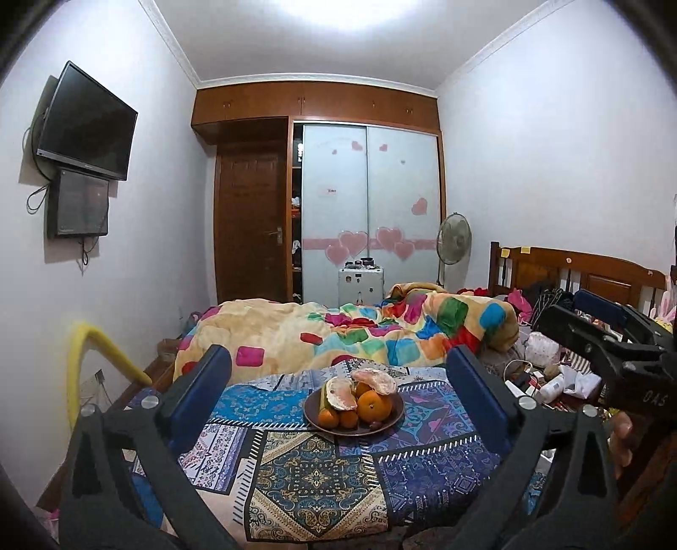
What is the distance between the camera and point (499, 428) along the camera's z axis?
2.52 inches

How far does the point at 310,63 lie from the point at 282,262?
2121 millimetres

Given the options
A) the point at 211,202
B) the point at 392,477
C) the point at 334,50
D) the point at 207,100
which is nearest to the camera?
the point at 392,477

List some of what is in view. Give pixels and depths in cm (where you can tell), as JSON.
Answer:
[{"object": "patchwork cloth", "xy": [313, 478], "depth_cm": 28.5}, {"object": "banana", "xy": [325, 398]}]

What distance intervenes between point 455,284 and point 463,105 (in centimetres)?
170.4

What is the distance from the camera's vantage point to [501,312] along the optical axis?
76.5cm

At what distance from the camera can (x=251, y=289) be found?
284.6 cm

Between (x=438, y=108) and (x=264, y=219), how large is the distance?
2306 mm

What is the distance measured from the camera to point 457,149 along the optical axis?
2.07m

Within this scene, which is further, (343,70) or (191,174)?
(191,174)

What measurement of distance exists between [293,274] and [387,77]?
7.275 feet

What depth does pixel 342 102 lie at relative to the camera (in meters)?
2.14

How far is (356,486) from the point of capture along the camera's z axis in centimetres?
26.6

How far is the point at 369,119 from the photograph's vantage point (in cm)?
219.6

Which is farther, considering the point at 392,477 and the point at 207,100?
the point at 207,100

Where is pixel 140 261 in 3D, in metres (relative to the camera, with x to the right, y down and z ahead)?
(-1.321, -0.077, 1.351)

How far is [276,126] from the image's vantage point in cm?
227.2

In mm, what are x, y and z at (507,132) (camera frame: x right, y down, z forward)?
(1201, -1004, 1374)
